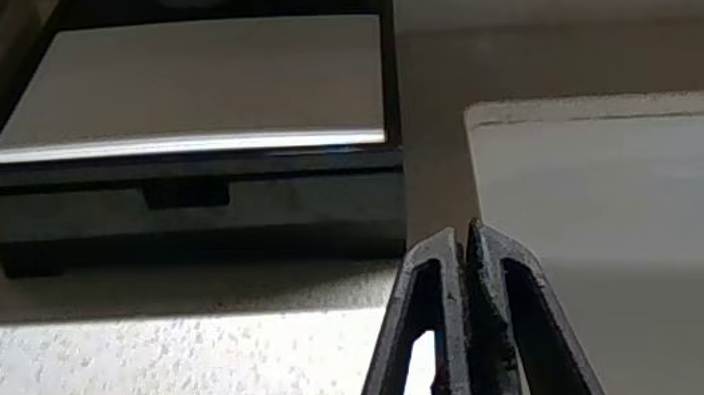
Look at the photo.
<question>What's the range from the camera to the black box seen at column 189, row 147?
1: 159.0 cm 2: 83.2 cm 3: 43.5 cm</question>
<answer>3</answer>
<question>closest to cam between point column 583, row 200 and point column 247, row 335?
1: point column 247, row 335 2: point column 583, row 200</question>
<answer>1</answer>
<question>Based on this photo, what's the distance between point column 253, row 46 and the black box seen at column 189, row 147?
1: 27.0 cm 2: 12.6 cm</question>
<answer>2</answer>
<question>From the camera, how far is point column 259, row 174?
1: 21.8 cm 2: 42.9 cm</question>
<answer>2</answer>
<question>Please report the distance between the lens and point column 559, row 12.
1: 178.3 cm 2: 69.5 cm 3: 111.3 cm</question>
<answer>2</answer>
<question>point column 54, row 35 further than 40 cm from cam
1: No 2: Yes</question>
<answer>2</answer>
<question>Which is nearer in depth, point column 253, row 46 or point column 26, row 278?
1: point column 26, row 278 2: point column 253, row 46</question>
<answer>1</answer>
